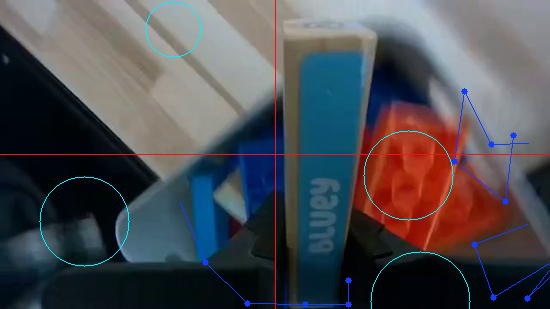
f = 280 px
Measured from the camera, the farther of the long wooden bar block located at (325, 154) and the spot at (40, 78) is the spot at (40, 78).
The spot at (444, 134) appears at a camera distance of 114 millimeters.
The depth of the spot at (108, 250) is 307 millimeters.
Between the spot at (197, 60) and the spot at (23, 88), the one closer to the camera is the spot at (197, 60).
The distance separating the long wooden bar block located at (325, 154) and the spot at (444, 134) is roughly 82 millimeters.
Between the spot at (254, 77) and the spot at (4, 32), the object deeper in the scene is the spot at (4, 32).
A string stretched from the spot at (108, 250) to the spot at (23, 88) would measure 182 millimeters.
